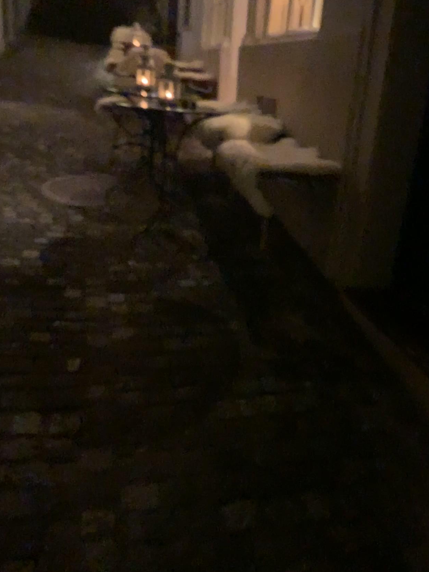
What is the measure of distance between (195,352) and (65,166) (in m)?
2.68

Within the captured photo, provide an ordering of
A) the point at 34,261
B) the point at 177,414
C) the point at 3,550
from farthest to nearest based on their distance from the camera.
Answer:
the point at 34,261
the point at 177,414
the point at 3,550

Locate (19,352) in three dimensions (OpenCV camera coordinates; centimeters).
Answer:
(-74, 25, 212)

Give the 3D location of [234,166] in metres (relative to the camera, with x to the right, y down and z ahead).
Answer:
(0.10, -0.63, 2.91)

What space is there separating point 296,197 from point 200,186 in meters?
1.15

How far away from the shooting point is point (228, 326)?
2.39 meters

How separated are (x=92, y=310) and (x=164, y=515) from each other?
1.17 m

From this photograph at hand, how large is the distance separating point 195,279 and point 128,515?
4.72 ft

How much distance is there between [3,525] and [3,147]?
3.68 meters

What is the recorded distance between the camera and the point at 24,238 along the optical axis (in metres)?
3.11

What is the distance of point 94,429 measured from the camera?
5.88ft

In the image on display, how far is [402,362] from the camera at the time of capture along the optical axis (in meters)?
2.05

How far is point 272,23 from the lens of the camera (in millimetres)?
4424

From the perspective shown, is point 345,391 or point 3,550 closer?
point 3,550

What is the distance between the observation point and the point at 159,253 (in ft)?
10.0

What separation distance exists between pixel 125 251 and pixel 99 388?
4.00 feet

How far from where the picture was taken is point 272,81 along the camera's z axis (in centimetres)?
385

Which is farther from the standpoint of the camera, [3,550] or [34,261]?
[34,261]

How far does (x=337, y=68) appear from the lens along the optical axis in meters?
2.62

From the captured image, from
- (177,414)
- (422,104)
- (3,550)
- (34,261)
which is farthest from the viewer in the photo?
(34,261)

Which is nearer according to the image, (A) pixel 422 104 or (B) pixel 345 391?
(B) pixel 345 391

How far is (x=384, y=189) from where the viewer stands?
2.41m

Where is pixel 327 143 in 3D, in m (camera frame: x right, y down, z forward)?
(0.56, -0.71, 2.78)
